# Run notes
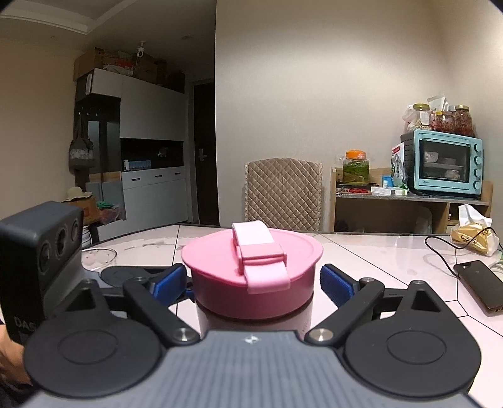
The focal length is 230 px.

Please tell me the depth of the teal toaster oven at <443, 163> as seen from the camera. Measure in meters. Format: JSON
{"result_m": 0.84}

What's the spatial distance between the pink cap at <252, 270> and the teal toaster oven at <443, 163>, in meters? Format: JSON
{"result_m": 1.22}

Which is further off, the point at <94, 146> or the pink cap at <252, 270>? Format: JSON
{"result": "point at <94, 146>"}

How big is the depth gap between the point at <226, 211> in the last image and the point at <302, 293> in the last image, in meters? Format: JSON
{"result_m": 1.44}

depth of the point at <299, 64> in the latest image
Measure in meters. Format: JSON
{"result_m": 1.21}

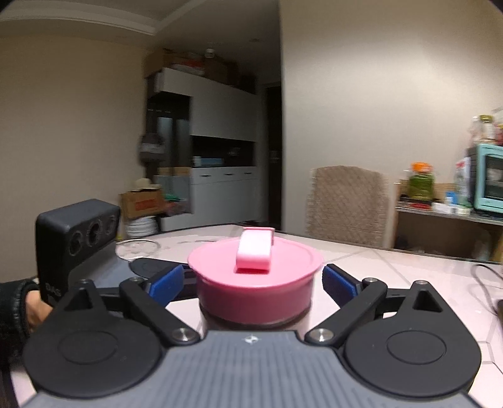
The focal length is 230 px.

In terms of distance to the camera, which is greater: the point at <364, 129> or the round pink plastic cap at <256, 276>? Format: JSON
{"result": "point at <364, 129>"}

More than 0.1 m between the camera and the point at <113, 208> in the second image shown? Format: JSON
{"result": true}

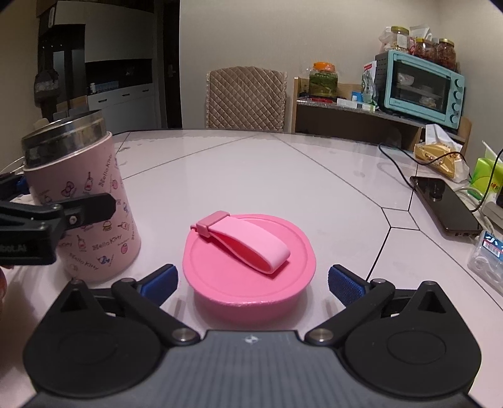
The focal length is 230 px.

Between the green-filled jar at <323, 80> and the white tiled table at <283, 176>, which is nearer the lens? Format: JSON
{"result": "white tiled table"}

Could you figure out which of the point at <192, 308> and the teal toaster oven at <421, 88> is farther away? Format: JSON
{"result": "teal toaster oven at <421, 88>"}

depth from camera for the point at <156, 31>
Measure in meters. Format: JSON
{"result_m": 2.20}

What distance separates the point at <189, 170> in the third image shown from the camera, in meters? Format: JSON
{"result_m": 0.36}

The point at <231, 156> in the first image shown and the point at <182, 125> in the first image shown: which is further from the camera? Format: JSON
{"result": "point at <182, 125> in the first image shown"}

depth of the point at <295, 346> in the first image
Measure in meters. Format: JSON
{"result_m": 0.05}

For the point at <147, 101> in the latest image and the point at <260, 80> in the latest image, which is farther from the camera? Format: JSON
{"result": "point at <147, 101> in the latest image"}

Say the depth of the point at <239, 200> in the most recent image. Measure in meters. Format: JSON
{"result_m": 0.28}

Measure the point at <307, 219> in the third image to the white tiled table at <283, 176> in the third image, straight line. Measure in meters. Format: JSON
{"result_m": 0.11}

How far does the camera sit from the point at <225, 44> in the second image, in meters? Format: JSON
{"result_m": 2.13}

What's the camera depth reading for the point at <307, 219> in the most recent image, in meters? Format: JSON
{"result_m": 0.25}

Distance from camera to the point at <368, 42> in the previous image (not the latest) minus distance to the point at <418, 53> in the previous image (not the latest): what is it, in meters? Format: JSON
{"result_m": 0.17}

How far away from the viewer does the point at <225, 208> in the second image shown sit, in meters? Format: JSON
{"result_m": 2.84}

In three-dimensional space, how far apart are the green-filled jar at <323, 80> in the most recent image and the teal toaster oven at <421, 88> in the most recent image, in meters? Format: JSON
{"result_m": 0.49}

